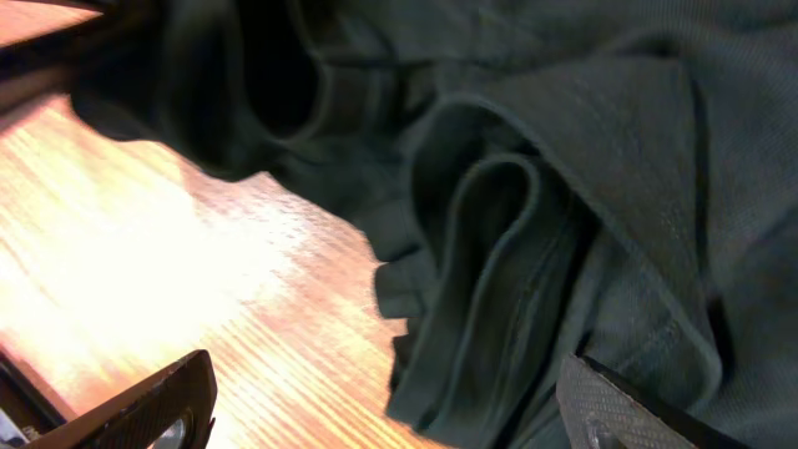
Would moving the gripper 0.02 meters in its pointing direction leave it still before the black cloth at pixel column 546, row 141? Write 1 for yes and 0 for no.

0

If the end effector should aim straight at the black cloth, what in-plane move is needed?

To face the black cloth head-on, the hand should translate 0.030 meters right and 0.053 meters up.

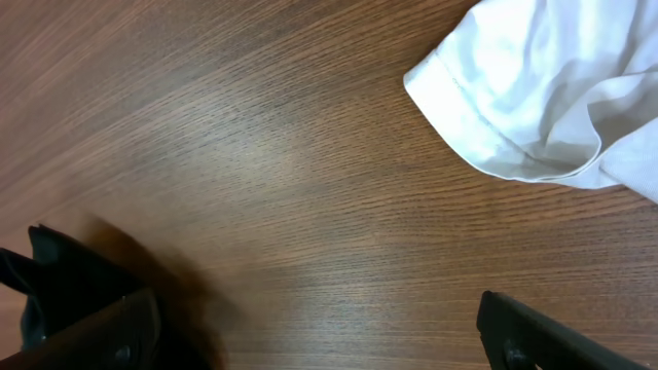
Would moving the gripper 0.038 meters in its pointing direction leave it still before the white T-shirt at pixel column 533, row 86? Write 1 for yes and 0 for no.

1

If the end effector should aim straight at the white T-shirt, what in-plane move is needed?

To face the white T-shirt head-on, the hand should translate 0.100 meters right and 0.048 meters up.

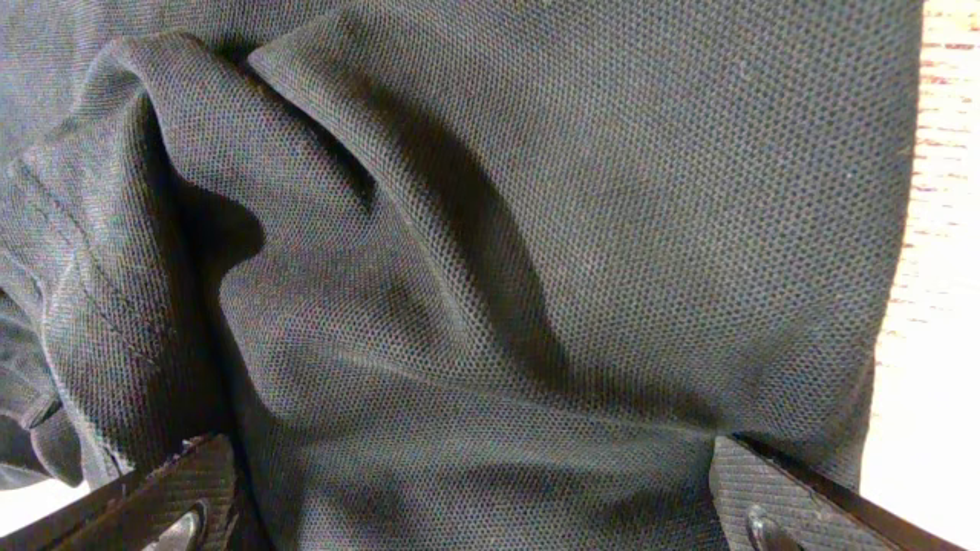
If the end effector should aim straight at the black cloth at pixel column 464, row 245, what in-plane move is needed?

To face the black cloth at pixel column 464, row 245 head-on, the hand should translate 0.004 meters left and 0.038 meters up.

